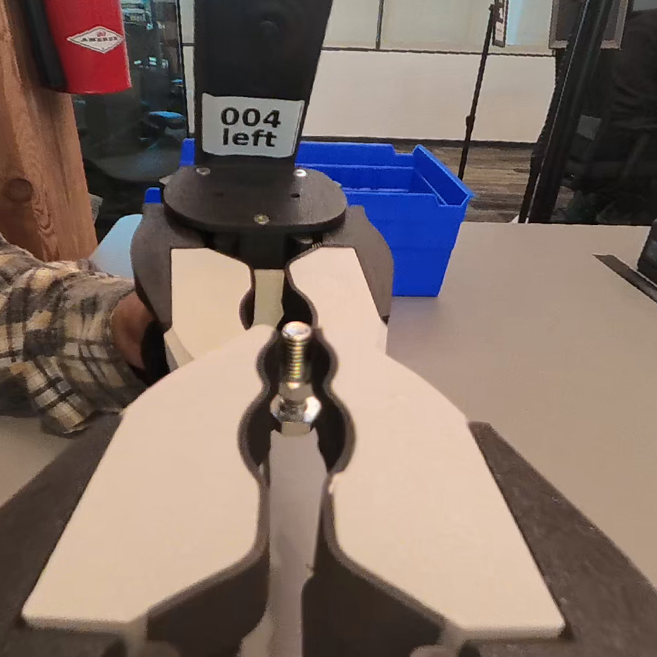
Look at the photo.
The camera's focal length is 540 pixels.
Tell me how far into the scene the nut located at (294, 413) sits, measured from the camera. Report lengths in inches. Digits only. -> 5.3
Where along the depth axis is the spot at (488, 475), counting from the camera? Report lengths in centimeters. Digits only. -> 8.4
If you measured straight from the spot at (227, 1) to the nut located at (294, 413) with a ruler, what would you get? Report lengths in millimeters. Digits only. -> 135
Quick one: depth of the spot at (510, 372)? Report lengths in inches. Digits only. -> 16.8
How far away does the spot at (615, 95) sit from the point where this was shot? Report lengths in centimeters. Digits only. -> 229.8
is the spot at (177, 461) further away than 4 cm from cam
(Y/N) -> Y
